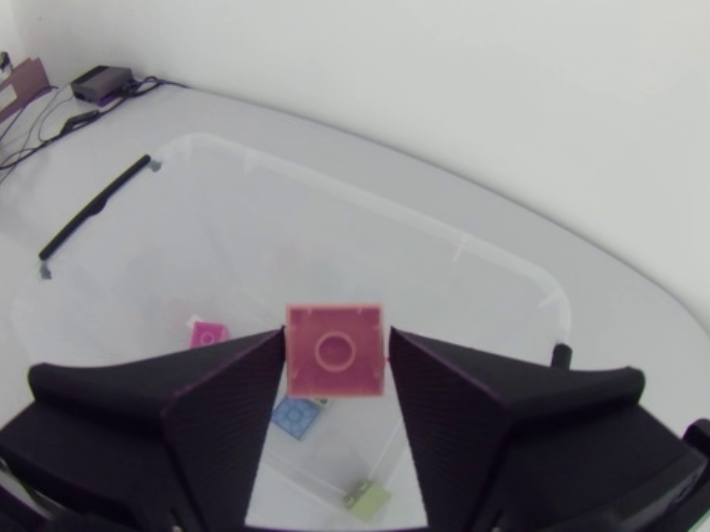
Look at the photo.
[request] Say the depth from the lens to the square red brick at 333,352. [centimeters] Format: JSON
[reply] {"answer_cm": 12.4}
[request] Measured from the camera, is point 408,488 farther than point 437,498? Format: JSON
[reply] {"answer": true}
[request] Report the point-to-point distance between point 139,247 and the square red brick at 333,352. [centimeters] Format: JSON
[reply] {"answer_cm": 17.9}
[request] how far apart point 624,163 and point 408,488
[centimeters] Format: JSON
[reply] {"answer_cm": 44.9}
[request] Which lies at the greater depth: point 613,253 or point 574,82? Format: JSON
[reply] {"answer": "point 613,253"}
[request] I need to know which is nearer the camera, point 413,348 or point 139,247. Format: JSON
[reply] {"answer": "point 413,348"}
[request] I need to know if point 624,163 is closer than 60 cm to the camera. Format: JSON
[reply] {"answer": true}
